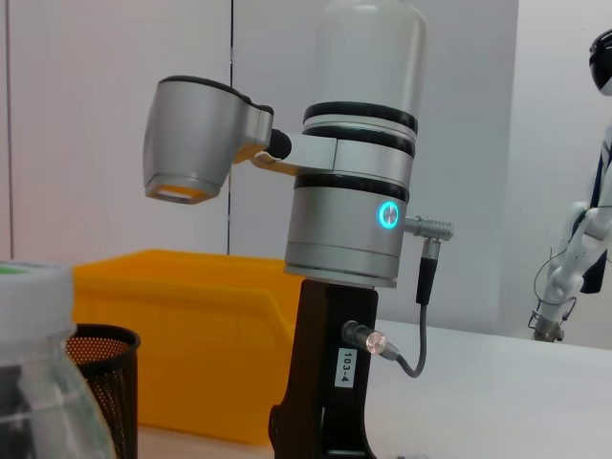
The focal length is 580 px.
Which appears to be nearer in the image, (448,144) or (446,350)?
(446,350)

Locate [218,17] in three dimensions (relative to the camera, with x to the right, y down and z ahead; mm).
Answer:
(-115, -307, 837)

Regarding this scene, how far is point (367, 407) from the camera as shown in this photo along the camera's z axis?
0.515 meters

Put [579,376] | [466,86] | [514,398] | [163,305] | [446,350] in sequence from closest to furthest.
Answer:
[163,305], [514,398], [579,376], [446,350], [466,86]

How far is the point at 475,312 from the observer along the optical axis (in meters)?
0.788

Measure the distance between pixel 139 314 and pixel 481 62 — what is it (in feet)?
1.821

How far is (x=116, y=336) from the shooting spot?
0.370 m

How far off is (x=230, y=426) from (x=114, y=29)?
1.446 feet

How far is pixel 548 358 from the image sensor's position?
0.667 metres

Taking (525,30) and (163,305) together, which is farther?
(525,30)

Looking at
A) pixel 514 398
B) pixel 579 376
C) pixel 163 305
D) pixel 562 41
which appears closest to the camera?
pixel 163 305

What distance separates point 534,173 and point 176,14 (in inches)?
73.42

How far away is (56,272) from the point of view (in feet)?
0.537

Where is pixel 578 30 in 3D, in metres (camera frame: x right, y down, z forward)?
(1.033, -0.752, 2.182)

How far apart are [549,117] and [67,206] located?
2.072 m

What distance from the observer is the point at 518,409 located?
52.2 cm

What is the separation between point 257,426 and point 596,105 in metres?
2.178

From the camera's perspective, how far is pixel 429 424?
48.6cm

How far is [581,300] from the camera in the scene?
2347 millimetres

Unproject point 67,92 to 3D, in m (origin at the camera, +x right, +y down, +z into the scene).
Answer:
(-0.228, -0.138, 0.579)

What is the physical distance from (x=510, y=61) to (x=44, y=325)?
0.725 m

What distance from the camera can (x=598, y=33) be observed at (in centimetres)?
216.2

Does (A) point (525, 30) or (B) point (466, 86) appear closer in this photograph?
(B) point (466, 86)
